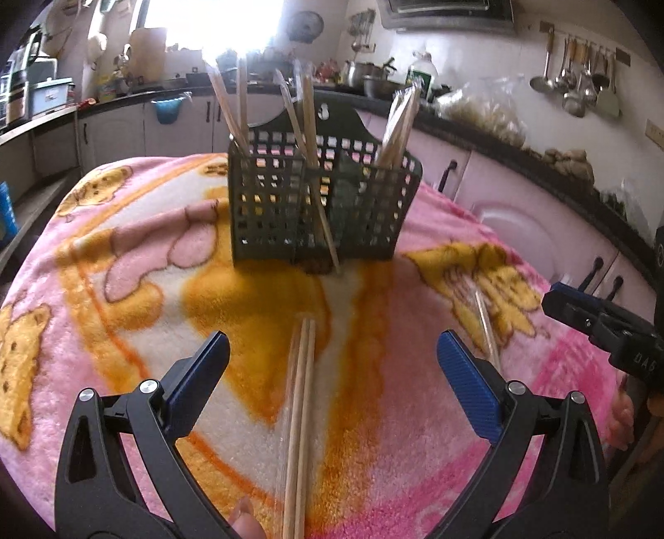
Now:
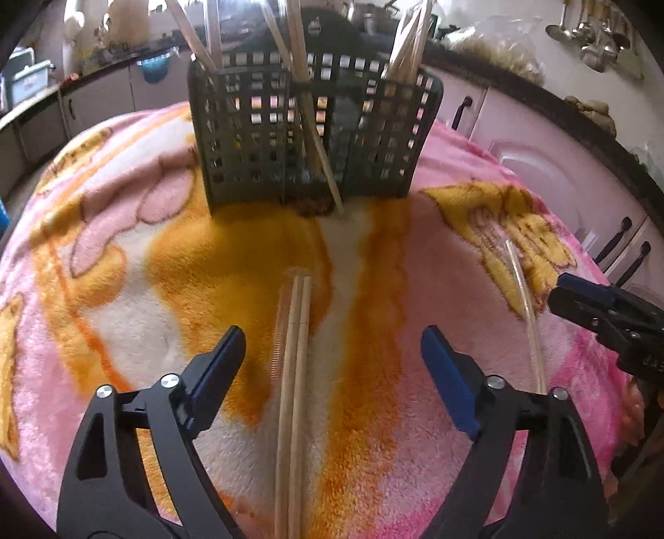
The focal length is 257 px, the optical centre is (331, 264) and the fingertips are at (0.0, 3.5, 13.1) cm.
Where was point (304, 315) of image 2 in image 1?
[310, 347]
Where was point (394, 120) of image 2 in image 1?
[382, 198]
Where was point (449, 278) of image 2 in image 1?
[423, 323]
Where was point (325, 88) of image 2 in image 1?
[330, 173]
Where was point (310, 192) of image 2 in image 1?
[314, 255]
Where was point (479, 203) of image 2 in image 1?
[454, 262]
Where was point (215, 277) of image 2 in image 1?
[241, 317]
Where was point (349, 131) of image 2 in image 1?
[347, 208]
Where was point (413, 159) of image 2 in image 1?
[397, 228]
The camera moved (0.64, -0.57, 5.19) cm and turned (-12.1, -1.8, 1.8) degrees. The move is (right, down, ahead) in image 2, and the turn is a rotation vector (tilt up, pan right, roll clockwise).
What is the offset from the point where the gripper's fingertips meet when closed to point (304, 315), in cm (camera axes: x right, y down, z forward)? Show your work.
Same point in image 1: (310, 347)
Lens distortion: too large to triangulate
Estimated depth ≈ 13.4 cm
Right of the camera = (x − centre x) × depth / focal length = (304 − 331) × 13.4 / 257 = -1.4 cm
Down from the camera = (y − centre y) × depth / focal length = (315 − 264) × 13.4 / 257 = 2.7 cm
From the fingertips = (right, down, depth) − fingertips = (-1.4, 2.7, 13.4) − (0.0, 3.5, 13.1) = (-1.4, -0.8, 0.3) cm
Would closing now pinch that exact spot? maybe
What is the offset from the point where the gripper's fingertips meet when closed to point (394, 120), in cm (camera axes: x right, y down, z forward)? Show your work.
Same point in image 1: (382, 198)
Lens distortion: too large to triangulate
Estimated depth ≈ 16.5 cm
Right of the camera ≈ 4.6 cm
Down from the camera ≈ -10.7 cm
From the fingertips = (right, down, depth) − fingertips = (4.6, -10.7, 16.5) − (0.0, 3.5, 13.1) = (4.6, -14.2, 3.4) cm
Would closing now pinch that exact spot? no
